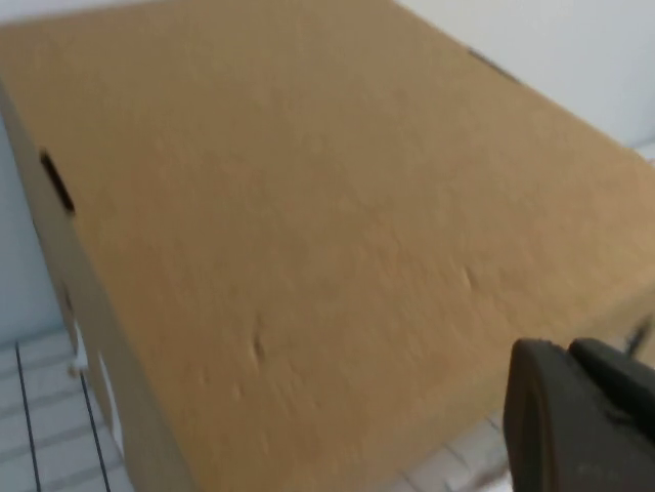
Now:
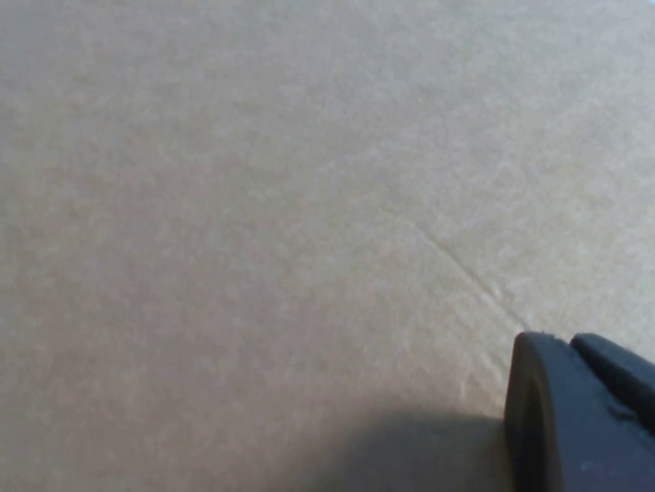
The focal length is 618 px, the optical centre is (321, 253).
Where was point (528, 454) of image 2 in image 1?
on the gripper
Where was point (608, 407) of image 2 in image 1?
on the gripper
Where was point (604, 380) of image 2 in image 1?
on the gripper
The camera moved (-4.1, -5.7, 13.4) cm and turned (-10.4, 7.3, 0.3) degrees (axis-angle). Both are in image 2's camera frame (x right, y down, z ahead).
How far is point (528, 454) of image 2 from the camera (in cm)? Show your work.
In image 1: it moves with the camera, so can't triangulate
Estimated depth ≈ 10.4 cm
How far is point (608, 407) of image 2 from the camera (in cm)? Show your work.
In image 1: it moves with the camera, so can't triangulate
Estimated depth ≈ 9.0 cm
